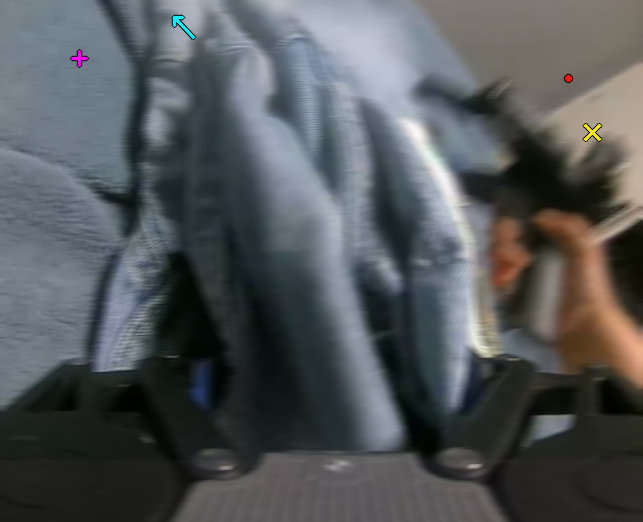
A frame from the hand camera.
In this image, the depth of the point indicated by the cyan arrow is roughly 17 cm.
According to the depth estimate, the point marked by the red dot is 196 cm from the camera.
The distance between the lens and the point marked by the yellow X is 197 cm.
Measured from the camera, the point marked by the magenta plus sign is 14 cm away.
